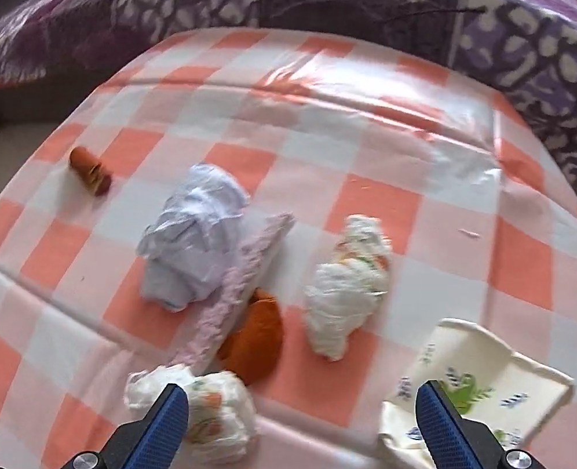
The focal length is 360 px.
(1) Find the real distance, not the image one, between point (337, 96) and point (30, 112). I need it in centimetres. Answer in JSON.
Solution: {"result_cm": 102.7}
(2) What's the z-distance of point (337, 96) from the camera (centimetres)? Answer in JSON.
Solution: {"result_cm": 30.4}
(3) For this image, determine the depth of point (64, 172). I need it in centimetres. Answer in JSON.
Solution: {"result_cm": 30.1}
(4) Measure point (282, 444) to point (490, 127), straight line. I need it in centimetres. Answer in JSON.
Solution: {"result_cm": 31.9}
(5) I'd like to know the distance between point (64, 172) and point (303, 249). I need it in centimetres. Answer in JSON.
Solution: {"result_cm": 25.5}
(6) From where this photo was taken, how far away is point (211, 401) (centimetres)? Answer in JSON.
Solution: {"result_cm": 14.3}
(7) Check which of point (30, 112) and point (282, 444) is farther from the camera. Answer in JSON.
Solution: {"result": "point (30, 112)"}
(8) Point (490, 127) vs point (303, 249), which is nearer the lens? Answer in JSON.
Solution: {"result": "point (303, 249)"}
